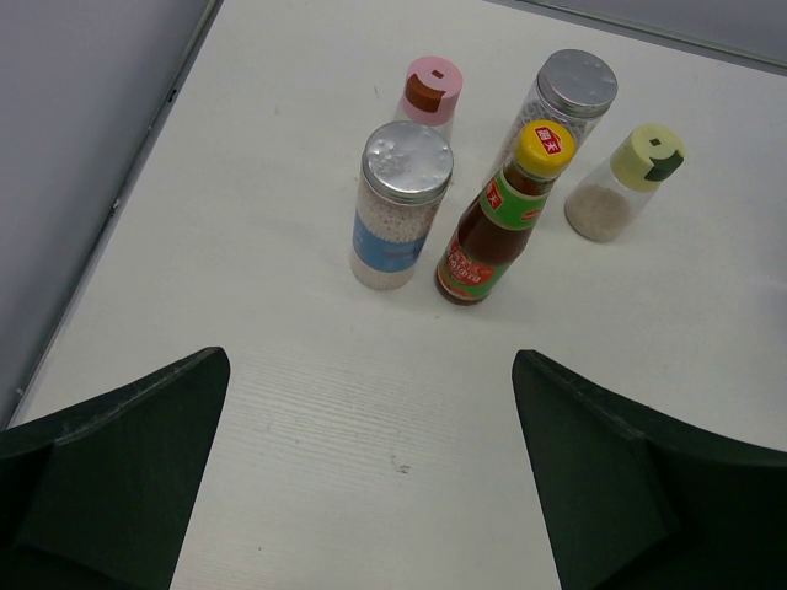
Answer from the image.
the silver-lidded jar at (408,159) how wide
Answer in cm. 5.2 cm
the dark bottle how wide
Answer in cm. 4.1 cm
Of the pink-capped shaker and the silver-lidded jar at (408,159), which one is farther from the camera? the pink-capped shaker
